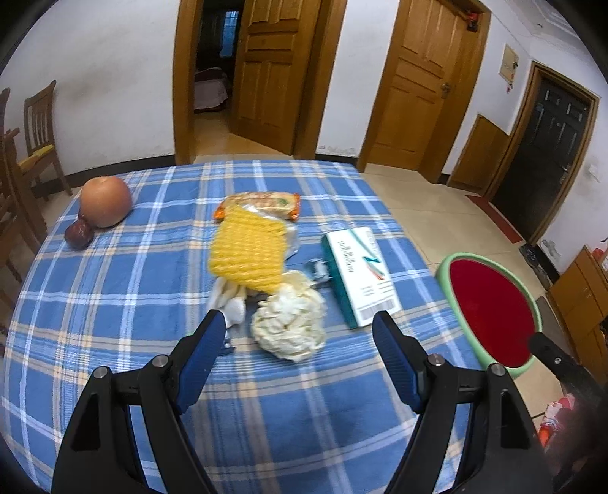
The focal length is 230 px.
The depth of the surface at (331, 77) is 117 centimetres.
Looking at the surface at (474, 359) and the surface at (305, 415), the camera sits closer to the surface at (305, 415).
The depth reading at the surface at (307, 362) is 17 centimetres.
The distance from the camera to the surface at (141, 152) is 121 centimetres.
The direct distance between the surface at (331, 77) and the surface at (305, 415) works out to 160 centimetres.
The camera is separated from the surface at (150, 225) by 24 centimetres.
